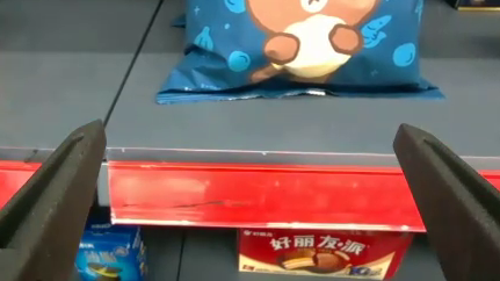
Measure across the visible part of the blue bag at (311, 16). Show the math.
True span ≈ 17.0 cm
Endpoints: (186, 20), (420, 13)
Span in pixels = √((420 - 186)² + (20 - 13)²) = 234 px
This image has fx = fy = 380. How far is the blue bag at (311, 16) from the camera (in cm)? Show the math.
Distance from the camera = focal length · true span / span in pixels = 380 · 17.0 / 234 = 27.6 cm
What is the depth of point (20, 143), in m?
0.250
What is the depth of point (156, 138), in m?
0.253
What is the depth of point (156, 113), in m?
0.276
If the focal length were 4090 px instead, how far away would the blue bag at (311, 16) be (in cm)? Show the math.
Distance from the camera = focal length · true span / span in pixels = 4090 · 17.0 / 234 = 297.1 cm
